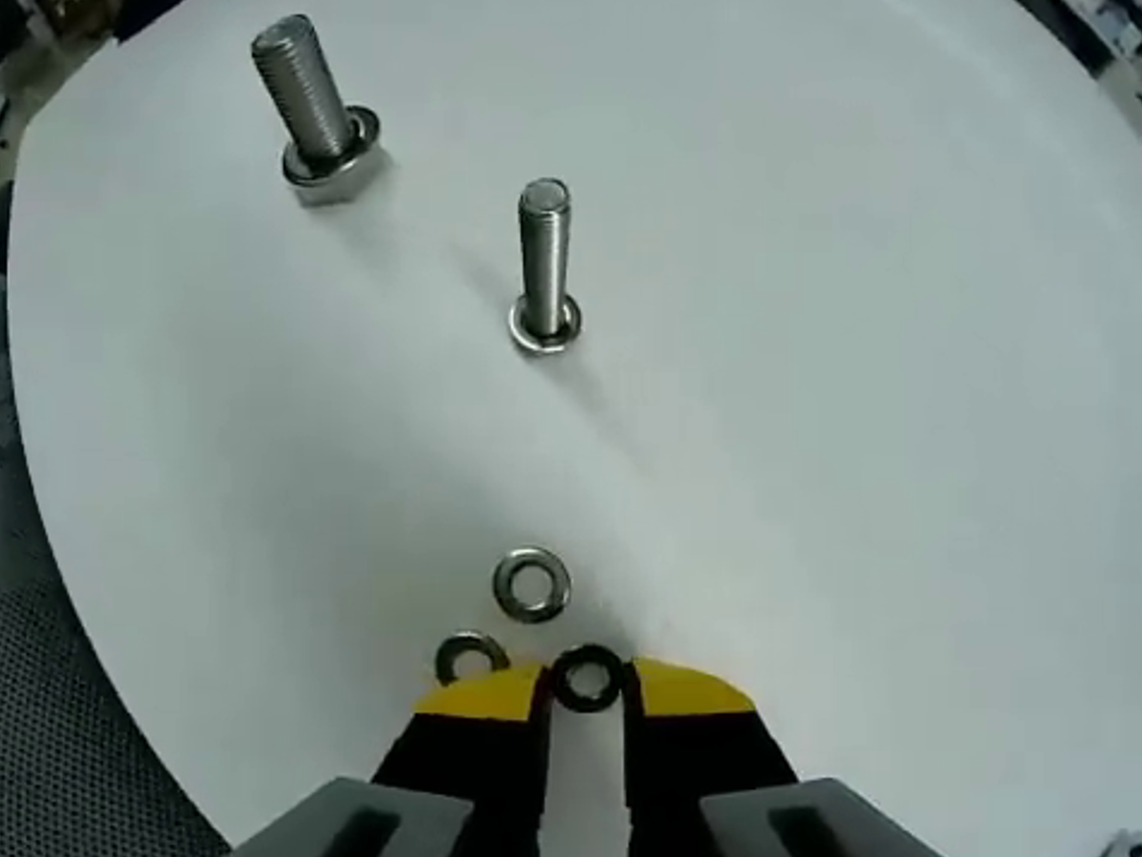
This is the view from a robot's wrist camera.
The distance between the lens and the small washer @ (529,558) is 0.126m.
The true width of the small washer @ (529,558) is 0.019m.
